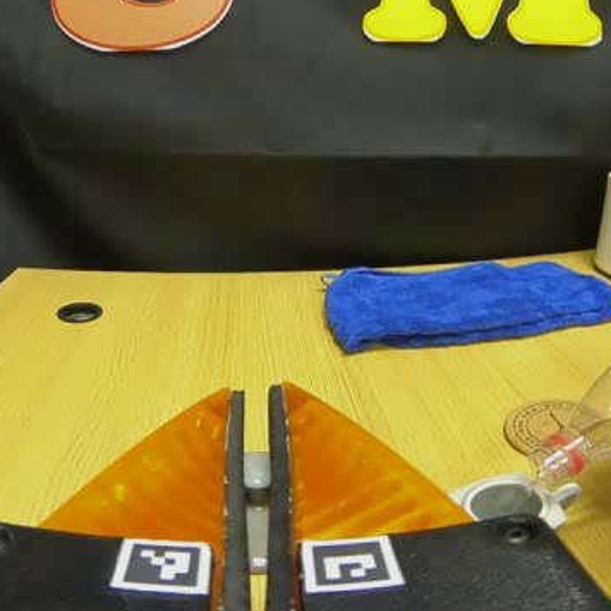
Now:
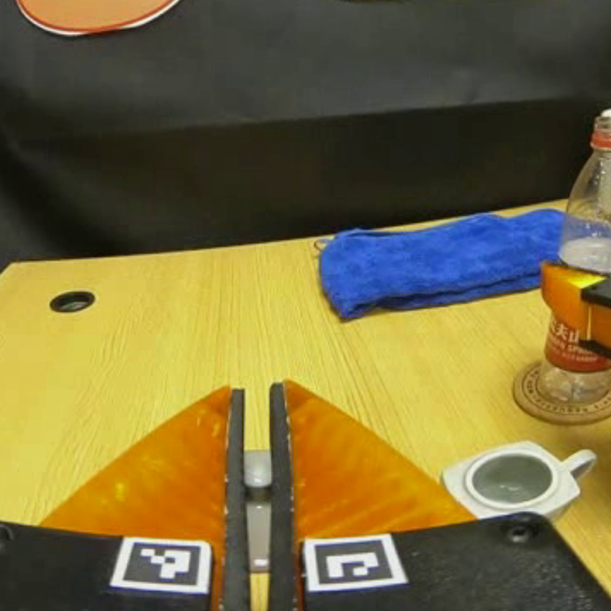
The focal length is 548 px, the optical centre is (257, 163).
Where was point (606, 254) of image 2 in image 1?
moved
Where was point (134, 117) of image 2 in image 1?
[157, 138]
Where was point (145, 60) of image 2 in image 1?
[173, 83]
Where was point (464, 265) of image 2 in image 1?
[465, 309]
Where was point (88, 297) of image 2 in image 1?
[95, 310]
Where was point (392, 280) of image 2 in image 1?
[396, 319]
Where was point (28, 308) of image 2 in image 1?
[34, 314]
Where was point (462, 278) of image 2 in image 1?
[463, 322]
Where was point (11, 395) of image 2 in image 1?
[16, 400]
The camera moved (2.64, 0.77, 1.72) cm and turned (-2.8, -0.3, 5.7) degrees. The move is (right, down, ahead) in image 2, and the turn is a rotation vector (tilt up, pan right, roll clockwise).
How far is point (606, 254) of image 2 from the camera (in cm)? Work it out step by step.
Match in image 1: it moved, so can't triangulate
Depth by eye ≈ 26.5 cm
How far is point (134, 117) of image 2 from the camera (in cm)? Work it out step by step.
Match in image 1: (157, 138)
Lens distortion: too large to triangulate
Depth by eye ≈ 69.3 cm
